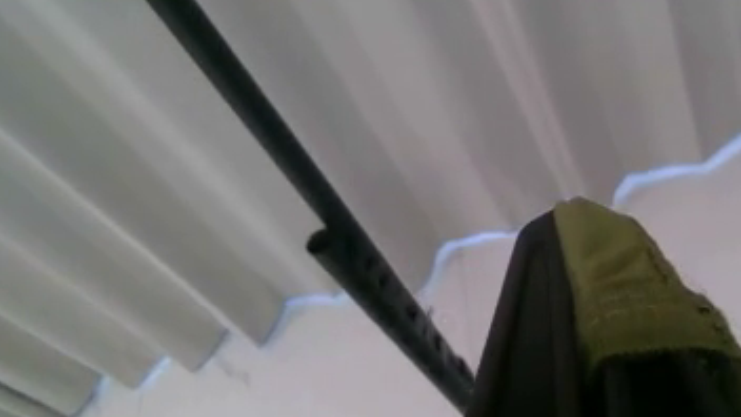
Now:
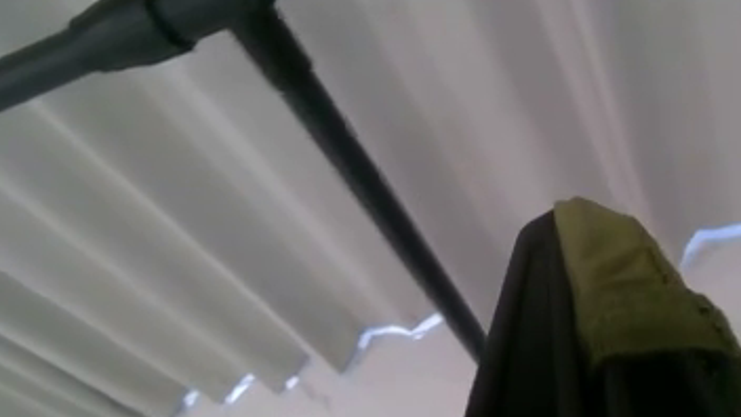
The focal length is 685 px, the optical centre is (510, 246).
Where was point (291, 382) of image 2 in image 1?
[209, 360]
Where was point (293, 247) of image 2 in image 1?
[198, 207]
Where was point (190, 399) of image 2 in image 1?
[103, 386]
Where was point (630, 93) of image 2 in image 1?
[536, 13]
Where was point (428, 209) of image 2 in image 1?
[336, 153]
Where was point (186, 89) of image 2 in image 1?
[52, 13]
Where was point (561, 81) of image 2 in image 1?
[462, 1]
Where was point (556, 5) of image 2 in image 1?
out of view
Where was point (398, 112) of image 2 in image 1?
[292, 40]
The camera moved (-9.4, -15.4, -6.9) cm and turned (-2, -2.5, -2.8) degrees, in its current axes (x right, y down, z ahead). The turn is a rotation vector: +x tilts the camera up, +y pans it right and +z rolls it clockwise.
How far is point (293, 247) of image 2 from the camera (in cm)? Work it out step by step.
In image 1: (198, 207)
Lens distortion: small
With the camera's turn undone = (198, 207) rotated by (2, 2.5, 2.8) degrees = (235, 170)
Shift in y = 170 - 247 = -77 px
Pixels from centre = 170 - 246 = -76 px
Depth = (focal length * move down - pixels from centre * move ahead) / shift = (685 * (-15.4) - (-76) * (-6.9)) / (-77) = (-10549 - 524.4) / (-77) = -11073.4 / (-77) = 143.8 cm
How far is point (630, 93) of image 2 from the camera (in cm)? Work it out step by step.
In image 1: (536, 13)
Lens distortion: small
With the camera's turn undone = (536, 13) rotated by (2, 2.5, 2.8) degrees = (579, -12)
Shift in y = -12 - 93 = -105 px
Pixels from centre = -12 - 246 = -258 px
Depth = (focal length * move down - pixels from centre * move ahead) / shift = (685 * (-15.4) - (-258) * (-6.9)) / (-105) = (-10549 - 1780.2) / (-105) = -12329.2 / (-105) = 117.4 cm
